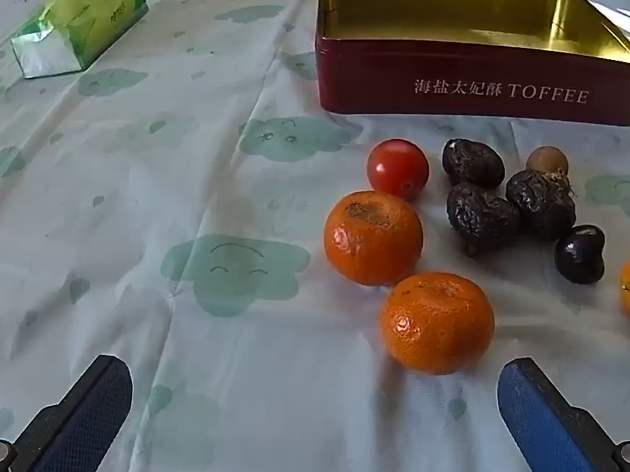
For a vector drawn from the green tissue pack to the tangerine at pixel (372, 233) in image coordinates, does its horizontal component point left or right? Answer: right
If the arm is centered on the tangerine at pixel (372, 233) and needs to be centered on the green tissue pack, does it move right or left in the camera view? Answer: left
